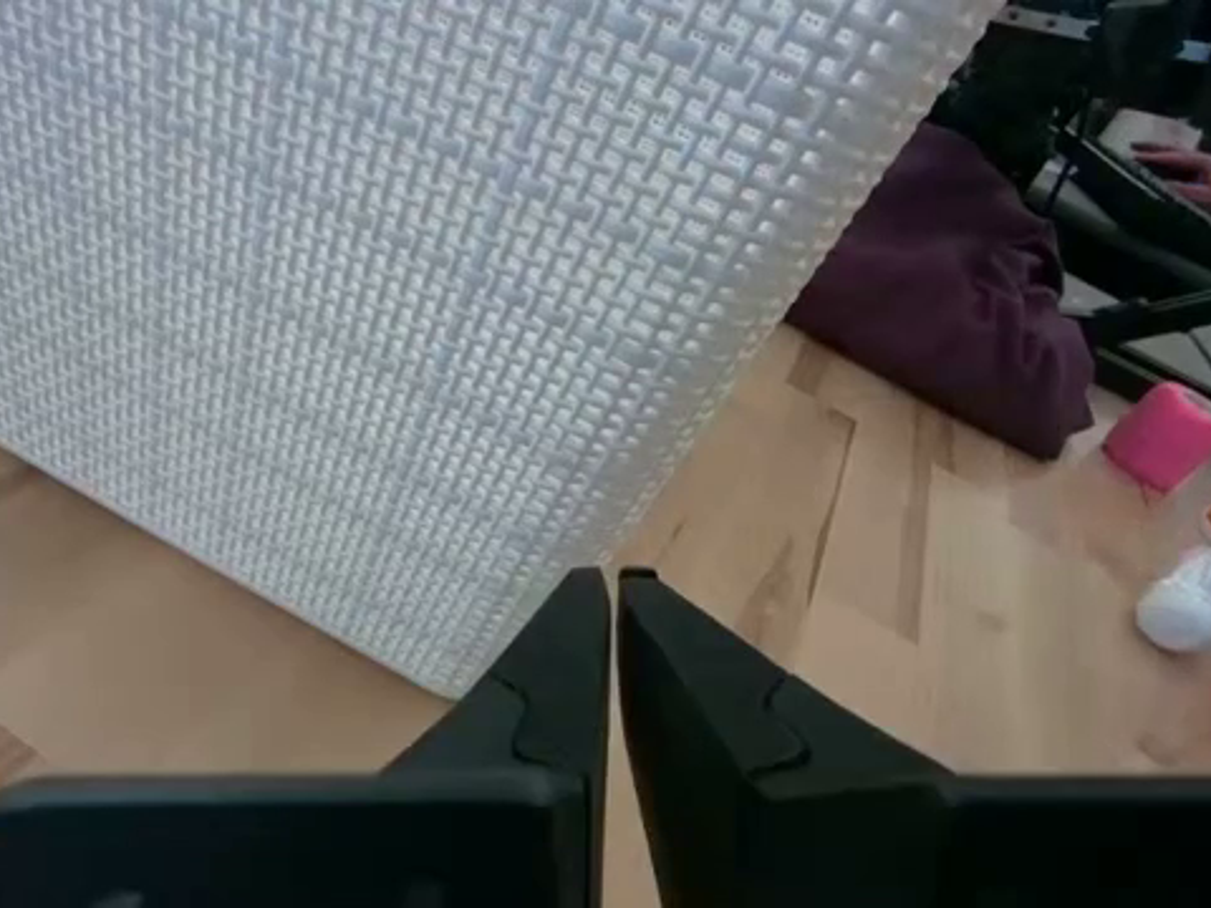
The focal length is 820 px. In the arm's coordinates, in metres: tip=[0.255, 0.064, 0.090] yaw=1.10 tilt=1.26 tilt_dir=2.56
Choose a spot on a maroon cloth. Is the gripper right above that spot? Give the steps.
Maroon cloth: pixel (927, 298)
Going straight down, the gripper lands at: (454, 879)
Error right in the image ≈ 0.237 m
Error up in the image ≈ 0.339 m
Image right, in the arm's axes = (cos(yaw), sin(yaw)) = (cos(1.10), sin(1.10)) = (0.454, 0.891)
Image up, in the arm's axes = (-sin(yaw), cos(yaw)) = (-0.891, 0.454)
Move = error right * image right + error up * image up = 0.237 * (0.454, 0.891) + 0.339 * (-0.891, 0.454) = (-0.194, 0.365) m
Goal = tip + move = (0.255, 0.064) + (-0.194, 0.365) = (0.061, 0.429) m
Distance to move = sqrt((-0.194)^2 + 0.365^2) = 0.413 m
Lined up (within 0.02 m)? 0.413 >= 0.02, so no
